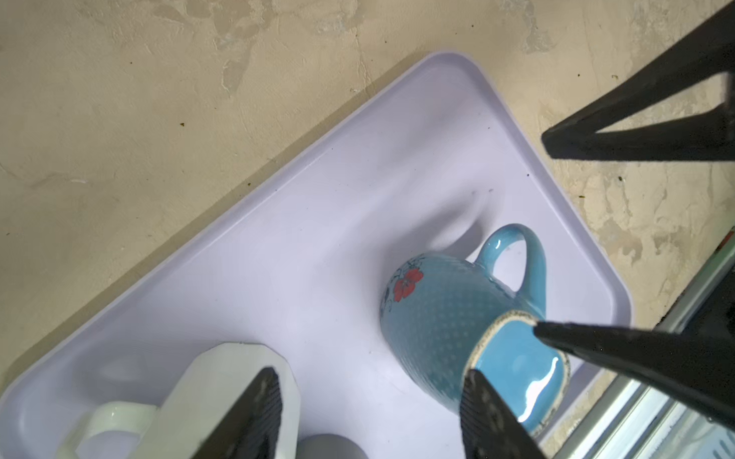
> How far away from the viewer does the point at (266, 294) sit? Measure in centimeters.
~23.3 centimeters
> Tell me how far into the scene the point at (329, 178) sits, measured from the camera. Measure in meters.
~0.238 meters
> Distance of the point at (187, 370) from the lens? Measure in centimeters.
~22.3 centimeters
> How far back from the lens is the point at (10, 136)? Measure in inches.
~8.2 inches
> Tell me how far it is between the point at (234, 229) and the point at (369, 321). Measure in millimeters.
~110 millimeters
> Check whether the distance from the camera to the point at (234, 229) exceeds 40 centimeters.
no
